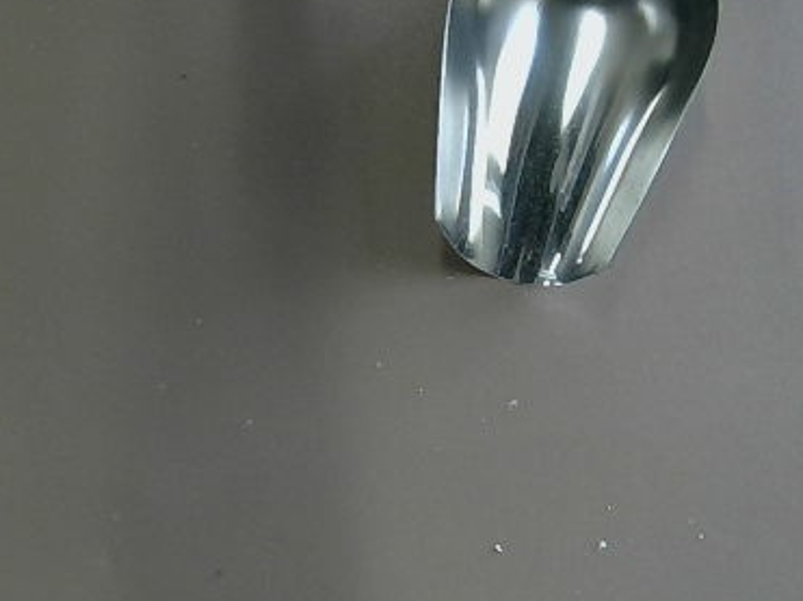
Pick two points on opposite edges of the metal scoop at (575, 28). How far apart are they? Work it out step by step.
Physical size ≈ 9.7 cm
Edges: (447, 16), (712, 42)
Apparent size = √((712 − 447)² + (42 − 16)²) = 266 px
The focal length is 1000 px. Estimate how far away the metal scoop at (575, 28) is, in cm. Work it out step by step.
Depth = focal length × physical size / apparent size = 1000 × 9.7 / 266 = 36.5 cm
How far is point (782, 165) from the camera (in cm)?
39.7
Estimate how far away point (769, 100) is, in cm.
39.9
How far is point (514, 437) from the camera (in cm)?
38.8
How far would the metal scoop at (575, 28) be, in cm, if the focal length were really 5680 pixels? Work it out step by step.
Depth = focal length × physical size / apparent size = 5680 × 9.7 / 266 = 207.1 cm
